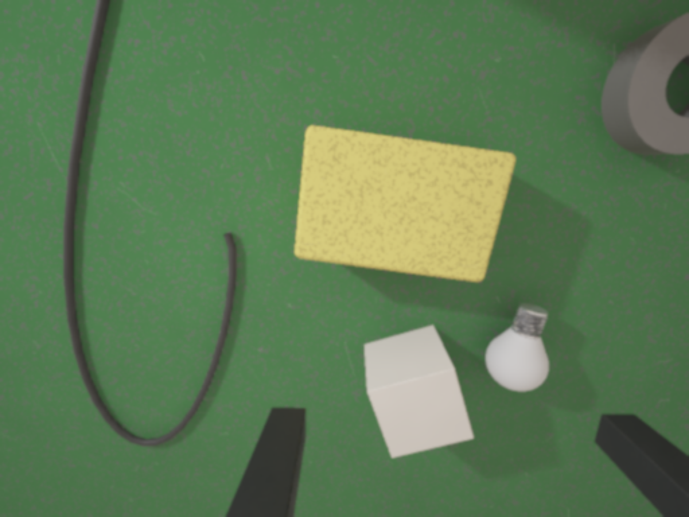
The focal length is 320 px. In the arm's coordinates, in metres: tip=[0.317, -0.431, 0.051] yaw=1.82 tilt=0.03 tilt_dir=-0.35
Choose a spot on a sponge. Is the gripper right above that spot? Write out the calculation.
Sponge: pixel (400, 203)
Where the gripper would land: (391, 265)
Offset right in the picture ~ -0.003 m
Offset up in the picture ~ 0.046 m
Picture right, in the arm's axes = (cos(yaw), sin(yaw)) = (cos(1.82), sin(1.82)) = (-0.247, 0.969)
Picture up, in the arm's axes = (-sin(yaw), cos(yaw)) = (-0.969, -0.247)
Move = offset right * picture right + offset up * picture up = -0.003 * (-0.247, 0.969) + 0.046 * (-0.969, -0.247) = (-0.044, -0.014) m
Goal = tip + move = (0.317, -0.431) + (-0.044, -0.014) = (0.273, -0.445) m
Distance to move = sqrt((-0.044)**2 + (-0.014)**2) = 0.046 m
Lined up (within 0.02 m)? 0.046 >= 0.02, so no
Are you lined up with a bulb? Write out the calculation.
Bulb: pixel (520, 352)
Where the gripper would land: (391, 265)
Offset right in the picture ~ 0.078 m
Offset up in the picture ~ -0.045 m
Picture right, in the arm's axes = (cos(yaw), sin(yaw)) = (cos(1.82), sin(1.82)) = (-0.247, 0.969)
Picture up, in the arm's axes = (-sin(yaw), cos(yaw)) = (-0.969, -0.247)
Move = offset right * picture right + offset up * picture up = 0.078 * (-0.247, 0.969) + (-0.045) * (-0.969, -0.247) = (0.024, 0.087) m
Goal = tip + move = (0.317, -0.431) + (0.024, 0.087) = (0.341, -0.344) m
Distance to move = sqrt(0.024**2 + 0.087**2) = 0.090 m
Lined up (within 0.02 m)? 0.090 >= 0.02, so no
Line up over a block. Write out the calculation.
Block: pixel (415, 392)
Where the gripper would land: (391, 265)
Offset right in the picture ~ 0.012 m
Offset up in the picture ~ -0.060 m
Picture right, in the arm's axes = (cos(yaw), sin(yaw)) = (cos(1.82), sin(1.82)) = (-0.247, 0.969)
Picture up, in the arm's axes = (-sin(yaw), cos(yaw)) = (-0.969, -0.247)
Move = offset right * picture right + offset up * picture up = 0.012 * (-0.247, 0.969) + (-0.060) * (-0.969, -0.247) = (0.055, 0.026) m
Goal = tip + move = (0.317, -0.431) + (0.055, 0.026) = (0.372, -0.405) m
Distance to move = sqrt(0.055**2 + 0.026**2) = 0.061 m
Lined up before moving (within 0.02 m)? 0.061 >= 0.02, so no
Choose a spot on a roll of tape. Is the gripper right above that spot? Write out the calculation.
Roll of tape: pixel (643, 96)
Where the gripper would land: (391, 265)
Offset right in the picture ~ 0.123 m
Offset up in the picture ~ 0.101 m
Picture right, in the arm's axes = (cos(yaw), sin(yaw)) = (cos(1.82), sin(1.82)) = (-0.247, 0.969)
Picture up, in the arm's axes = (-sin(yaw), cos(yaw)) = (-0.969, -0.247)
Move = offset right * picture right + offset up * picture up = 0.123 * (-0.247, 0.969) + 0.101 * (-0.969, -0.247) = (-0.128, 0.094) m
Goal = tip + move = (0.317, -0.431) + (-0.128, 0.094) = (0.189, -0.337) m
Distance to move = sqrt((-0.128)**2 + 0.094**2) = 0.159 m
Lined up (within 0.02 m)? 0.159 >= 0.02, so no
